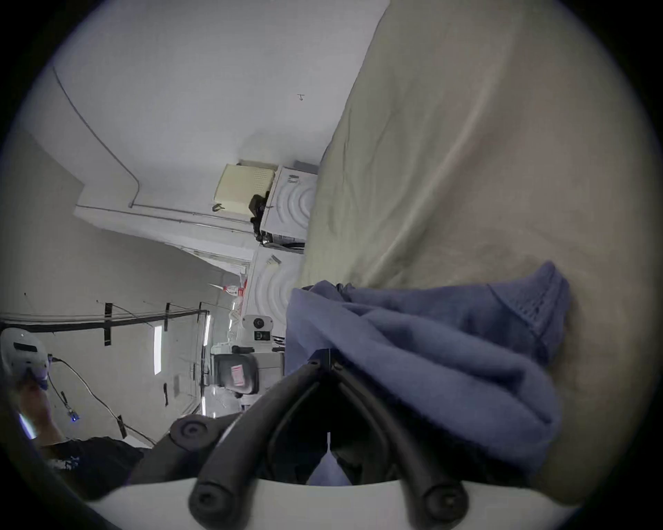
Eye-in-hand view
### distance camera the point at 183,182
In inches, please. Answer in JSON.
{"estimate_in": 70.7}

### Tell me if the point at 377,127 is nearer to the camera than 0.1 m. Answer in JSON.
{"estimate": false}

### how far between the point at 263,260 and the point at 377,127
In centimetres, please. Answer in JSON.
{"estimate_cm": 116.7}

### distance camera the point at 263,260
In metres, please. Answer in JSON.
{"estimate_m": 1.231}

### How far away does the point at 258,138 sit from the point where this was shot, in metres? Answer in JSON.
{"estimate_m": 1.219}

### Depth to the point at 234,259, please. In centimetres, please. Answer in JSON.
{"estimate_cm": 291.5}

